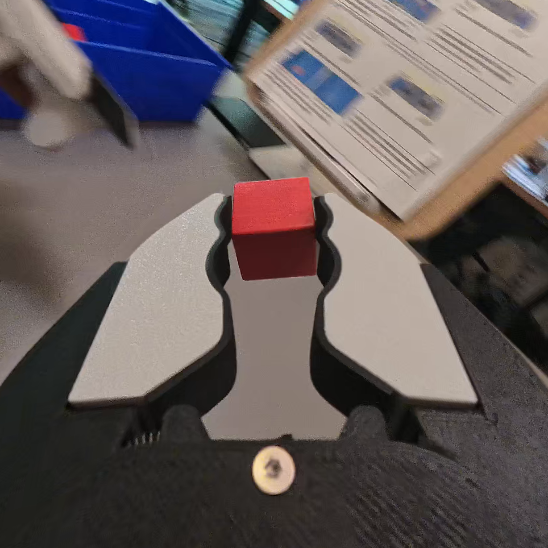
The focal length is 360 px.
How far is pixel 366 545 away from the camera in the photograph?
0.160 feet

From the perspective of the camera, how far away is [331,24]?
42.6 centimetres

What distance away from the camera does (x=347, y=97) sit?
0.42m

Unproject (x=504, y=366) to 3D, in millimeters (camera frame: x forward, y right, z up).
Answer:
(72, 44, -16)

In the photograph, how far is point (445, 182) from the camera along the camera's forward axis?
382 mm

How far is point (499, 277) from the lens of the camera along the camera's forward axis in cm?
255.7

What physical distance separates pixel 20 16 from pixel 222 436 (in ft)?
0.90

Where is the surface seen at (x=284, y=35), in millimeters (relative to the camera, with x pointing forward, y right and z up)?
(449, 14, 331)

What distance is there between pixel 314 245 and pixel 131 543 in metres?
0.10

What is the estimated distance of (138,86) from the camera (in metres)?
0.41

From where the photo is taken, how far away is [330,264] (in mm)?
98

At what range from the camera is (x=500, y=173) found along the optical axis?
365mm

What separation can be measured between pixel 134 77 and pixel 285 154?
0.28m

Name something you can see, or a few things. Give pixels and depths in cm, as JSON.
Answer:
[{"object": "blue bin", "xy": [151, 74], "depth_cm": 40.7}, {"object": "red cube", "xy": [272, 227], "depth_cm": 12.6}]

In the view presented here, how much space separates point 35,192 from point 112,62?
0.547 ft
